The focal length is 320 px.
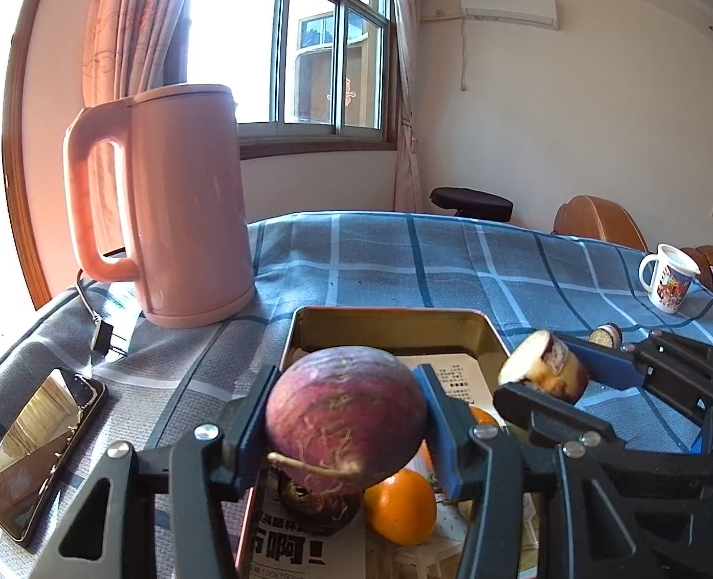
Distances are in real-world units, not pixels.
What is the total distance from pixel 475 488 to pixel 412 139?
2.503 m

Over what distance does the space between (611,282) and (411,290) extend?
1.215ft

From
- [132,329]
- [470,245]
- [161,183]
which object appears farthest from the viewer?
[470,245]

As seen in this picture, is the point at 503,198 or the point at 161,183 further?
the point at 503,198

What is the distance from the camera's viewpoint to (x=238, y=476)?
64 mm

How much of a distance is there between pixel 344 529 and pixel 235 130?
33.4cm

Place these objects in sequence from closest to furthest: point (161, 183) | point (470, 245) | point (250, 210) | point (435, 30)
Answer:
point (161, 183) → point (470, 245) → point (250, 210) → point (435, 30)

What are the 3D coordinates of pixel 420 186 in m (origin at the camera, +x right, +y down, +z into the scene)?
(0.549, -0.881, 2.543)

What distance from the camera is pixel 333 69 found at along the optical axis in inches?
59.48

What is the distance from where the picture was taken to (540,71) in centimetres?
165.5

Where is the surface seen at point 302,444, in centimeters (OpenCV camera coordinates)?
(-1.4, 4.0, 7.2)

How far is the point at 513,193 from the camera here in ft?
7.207

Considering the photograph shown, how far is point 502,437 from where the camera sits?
0.236ft

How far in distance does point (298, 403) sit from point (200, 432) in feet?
0.096

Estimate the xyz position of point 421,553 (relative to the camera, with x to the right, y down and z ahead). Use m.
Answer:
(0.034, 0.130, 0.112)

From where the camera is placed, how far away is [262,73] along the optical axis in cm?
112.6

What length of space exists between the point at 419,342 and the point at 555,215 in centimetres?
246.6

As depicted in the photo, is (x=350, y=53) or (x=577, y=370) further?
(x=350, y=53)

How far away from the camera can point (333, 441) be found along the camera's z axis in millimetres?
71

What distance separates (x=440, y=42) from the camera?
75.87 inches

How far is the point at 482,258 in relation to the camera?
39.7 cm

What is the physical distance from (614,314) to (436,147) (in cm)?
238.2

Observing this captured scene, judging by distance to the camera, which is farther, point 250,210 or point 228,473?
point 250,210
